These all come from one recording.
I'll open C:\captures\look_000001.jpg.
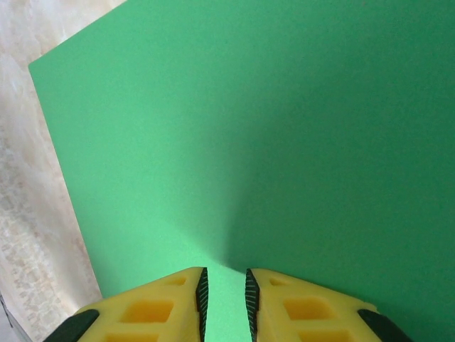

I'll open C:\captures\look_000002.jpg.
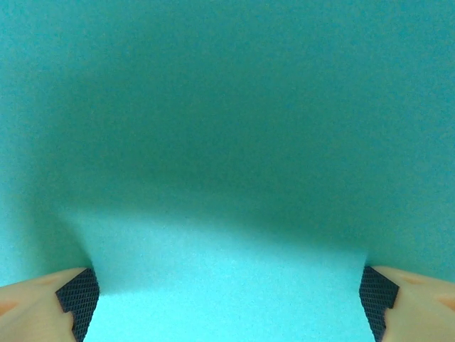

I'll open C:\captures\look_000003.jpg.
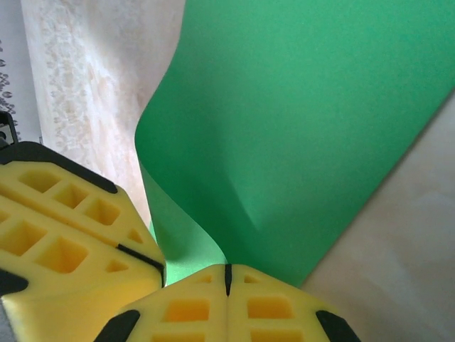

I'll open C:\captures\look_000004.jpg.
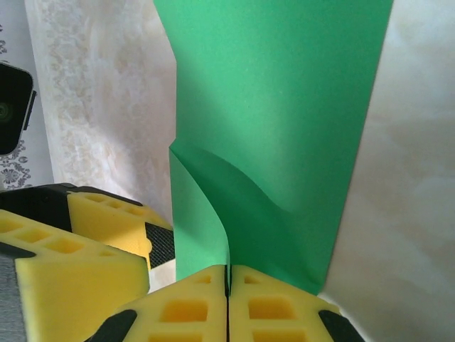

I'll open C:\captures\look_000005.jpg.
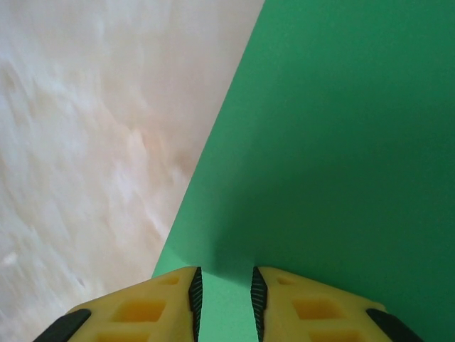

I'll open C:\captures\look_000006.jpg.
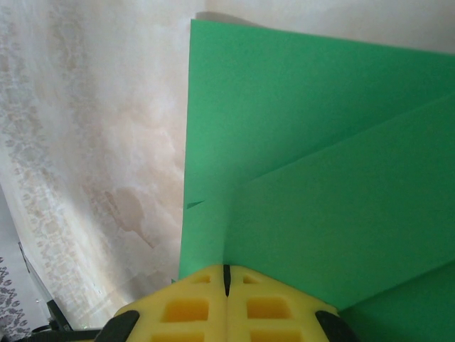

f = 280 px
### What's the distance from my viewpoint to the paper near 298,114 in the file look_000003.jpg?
7.6 centimetres

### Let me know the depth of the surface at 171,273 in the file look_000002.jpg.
9.2 centimetres

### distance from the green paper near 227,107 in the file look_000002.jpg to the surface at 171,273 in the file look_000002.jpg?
5.7 centimetres

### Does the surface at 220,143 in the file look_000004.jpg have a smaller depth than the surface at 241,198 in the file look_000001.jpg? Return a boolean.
false

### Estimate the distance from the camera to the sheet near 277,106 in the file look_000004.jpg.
9.3 centimetres

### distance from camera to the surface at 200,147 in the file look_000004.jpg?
13.3 centimetres

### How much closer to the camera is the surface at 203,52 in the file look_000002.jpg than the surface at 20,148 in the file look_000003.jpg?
3.5 centimetres

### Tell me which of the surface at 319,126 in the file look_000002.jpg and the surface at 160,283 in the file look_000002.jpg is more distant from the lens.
the surface at 160,283 in the file look_000002.jpg

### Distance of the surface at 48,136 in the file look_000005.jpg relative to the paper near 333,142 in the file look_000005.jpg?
12.9 centimetres

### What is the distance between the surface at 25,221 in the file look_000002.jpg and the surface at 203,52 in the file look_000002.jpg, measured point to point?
7.3 centimetres

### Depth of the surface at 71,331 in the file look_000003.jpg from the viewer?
7.4 centimetres

